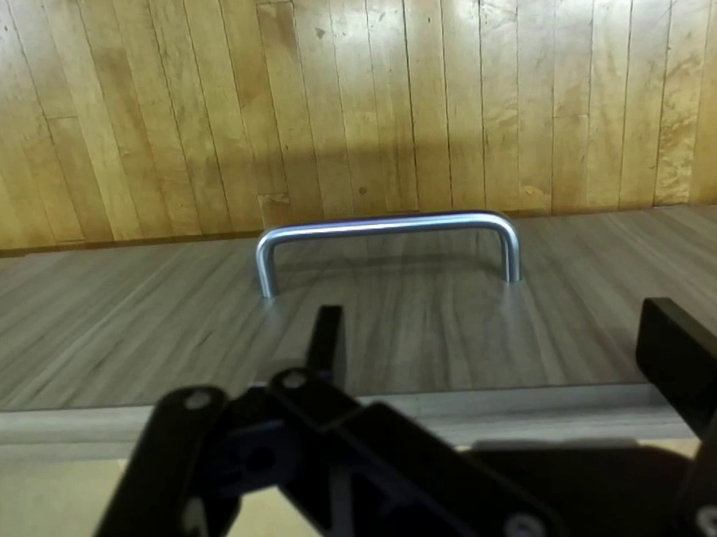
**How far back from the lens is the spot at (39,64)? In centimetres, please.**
Estimated at 94.3 centimetres.

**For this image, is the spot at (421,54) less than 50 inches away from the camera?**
Yes

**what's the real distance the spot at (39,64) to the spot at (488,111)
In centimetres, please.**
Looks like 75.6 centimetres.

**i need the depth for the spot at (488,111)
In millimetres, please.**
Close to 893 millimetres.

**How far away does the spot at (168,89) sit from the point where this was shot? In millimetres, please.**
Roughly 935 millimetres from the viewpoint.

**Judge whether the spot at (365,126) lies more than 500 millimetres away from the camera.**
Yes

